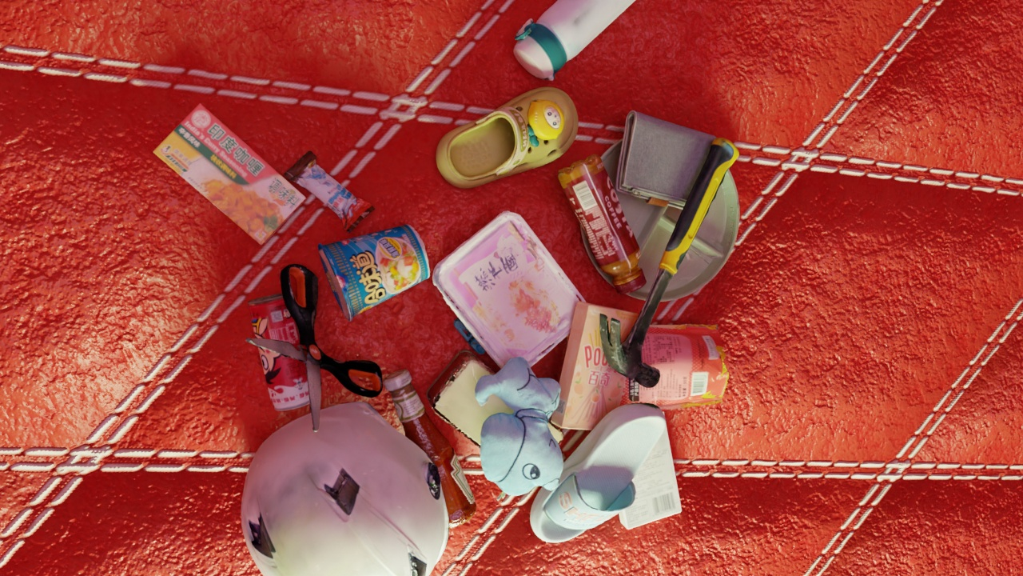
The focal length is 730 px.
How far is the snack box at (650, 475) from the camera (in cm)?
100.4
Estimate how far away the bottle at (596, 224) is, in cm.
91.6
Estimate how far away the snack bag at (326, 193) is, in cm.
87.7
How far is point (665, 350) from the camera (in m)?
0.941
